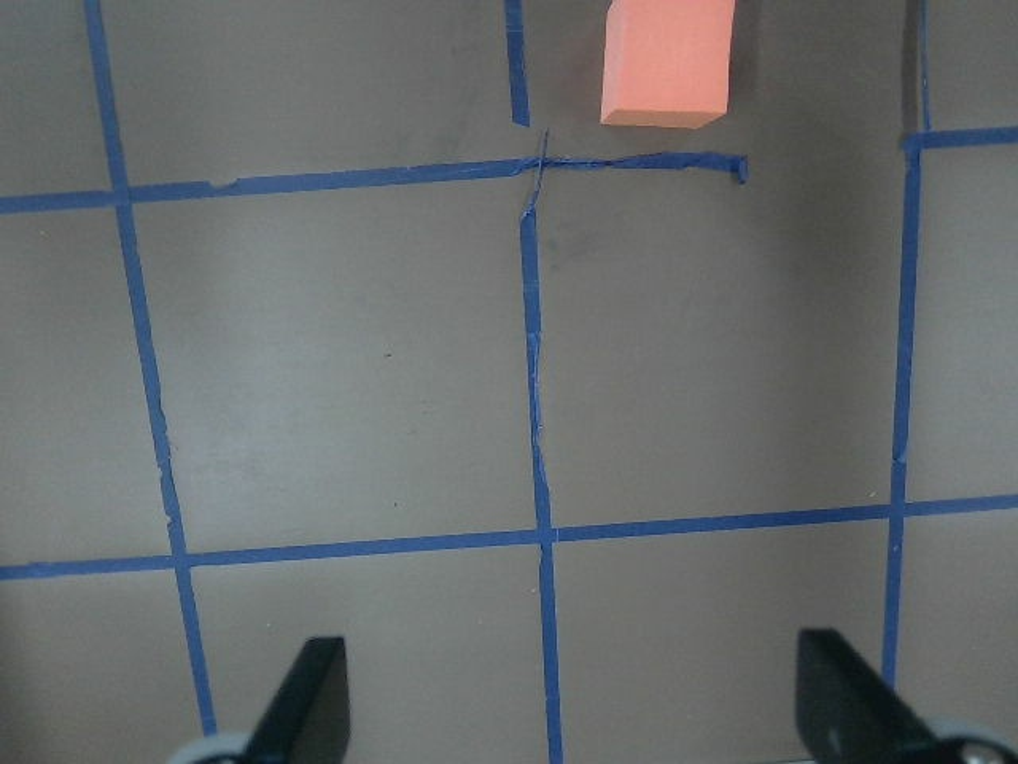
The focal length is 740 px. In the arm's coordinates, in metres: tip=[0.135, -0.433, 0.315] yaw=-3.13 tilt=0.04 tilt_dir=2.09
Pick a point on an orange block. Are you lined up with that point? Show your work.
Orange block: at (665, 46)
Going straight down, the gripper lands at: (525, 404)
Offset right in the image: about 0.074 m
Offset up in the image: about 0.198 m
Image right, in the arm's axes = (cos(yaw), sin(yaw)) = (cos(-3.13), sin(-3.13)) = (-1.000, -0.012)
Image up, in the arm's axes = (-sin(yaw), cos(yaw)) = (0.012, -1.000)
Move = offset right * image right + offset up * image up = 0.074 * (-1.000, -0.012) + 0.198 * (0.012, -1.000) = (-0.072, -0.199) m
Target = tip + move = (0.135, -0.433) + (-0.072, -0.199) = (0.063, -0.632) m
Distance to move = sqrt((-0.072)^2 + (-0.199)^2) = 0.212 m
Lined up (within 0.02 m)? 0.212 >= 0.02, so no
